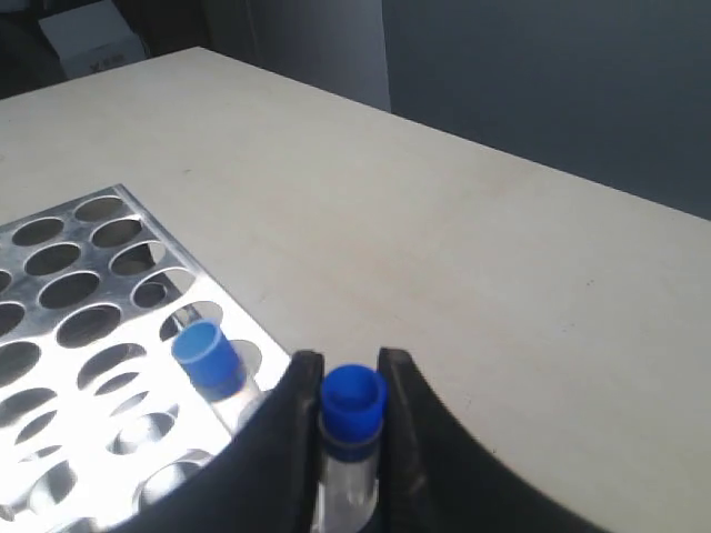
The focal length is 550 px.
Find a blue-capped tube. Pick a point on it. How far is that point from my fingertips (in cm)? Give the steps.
Where the fingertips would meet: at (352, 388), depth: about 12.0 cm
Blue-capped tube: at (353, 391), depth: about 10.1 cm
Ahead = object depth - fingertip depth = 10.1 - 12.0 = -1.9 cm
Right of the fingertips: about 0.0 cm
Down from the fingertips: about -0.4 cm
Straight-line distance = sqrt(ahead^2 + right^2 + down^2) = sqrt((-1.9)^2 + 0.0^2 + (-0.4)^2) = 1.9 cm
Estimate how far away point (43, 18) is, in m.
1.419
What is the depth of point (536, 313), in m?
0.286
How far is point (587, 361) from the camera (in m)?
0.256
